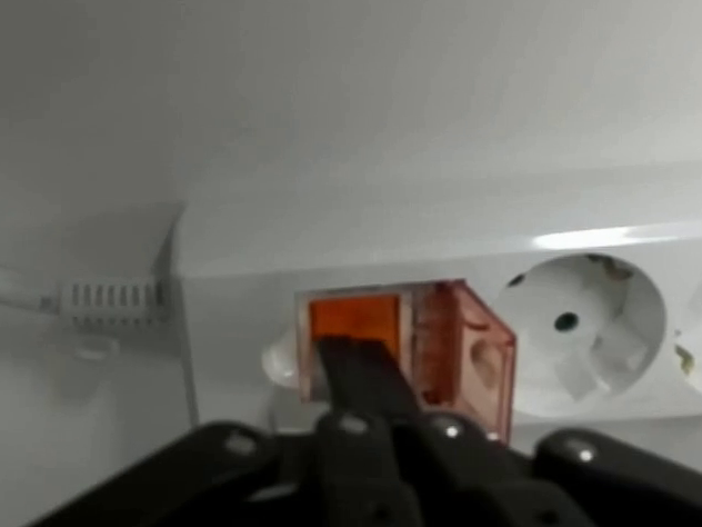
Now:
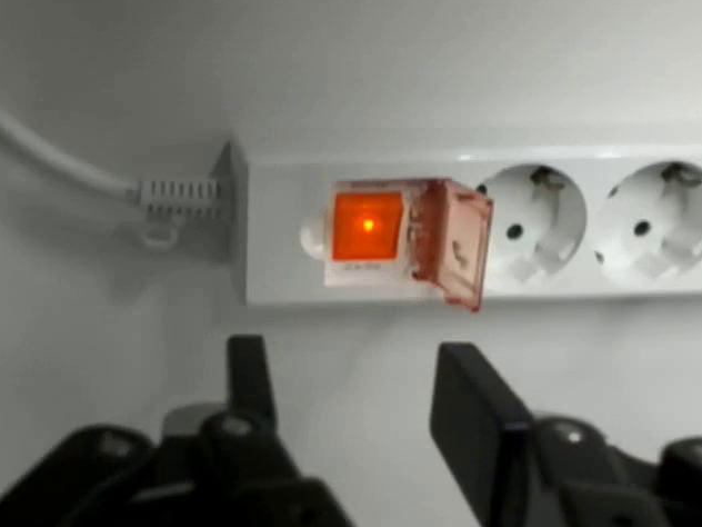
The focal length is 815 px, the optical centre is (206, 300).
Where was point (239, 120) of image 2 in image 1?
[190, 189]
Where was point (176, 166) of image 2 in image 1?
[115, 248]
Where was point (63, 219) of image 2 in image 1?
out of view
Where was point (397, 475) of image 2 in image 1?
out of view
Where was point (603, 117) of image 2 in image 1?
[692, 155]
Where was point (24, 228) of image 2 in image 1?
out of view
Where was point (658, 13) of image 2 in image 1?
out of view
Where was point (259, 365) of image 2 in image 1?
on the gripper
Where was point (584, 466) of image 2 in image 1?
on the gripper
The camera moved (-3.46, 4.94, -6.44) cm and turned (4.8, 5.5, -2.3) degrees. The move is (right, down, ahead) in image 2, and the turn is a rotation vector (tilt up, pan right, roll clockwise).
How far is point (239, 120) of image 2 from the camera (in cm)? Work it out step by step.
Same point in image 1: (190, 189)
Lens distortion: small
With the camera's turn undone = (190, 189) rotated by (-4.8, -5.5, 2.3) degrees = (115, 255)
Parallax in y = 255 − 120 = 135 px
Pixels from centre = 255 − 300 = -45 px
Depth = (focal length × move down − pixels from centre × move ahead) / parallax = (815 × 4.94 − (-45) × (-6.44)) / 135 = (4026.1 − 289.8) / 135 = 3736.3 / 135 = 27.7 cm
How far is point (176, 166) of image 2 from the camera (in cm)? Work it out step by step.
Same point in image 1: (115, 248)
Lens distortion: small
With the camera's turn undone = (115, 248) rotated by (-4.8, -5.5, 2.3) degrees = (36, 311)
Parallax in y = 311 − 166 = 145 px
Pixels from centre = 311 − 300 = 11 px
Depth = (focal length × move down − pixels from centre × move ahead) / parallax = (815 × 4.94 − 11 × (-6.44)) / 145 = (4026.1 − (-70.84)) / 145 = 4096.94 / 145 = 28.3 cm
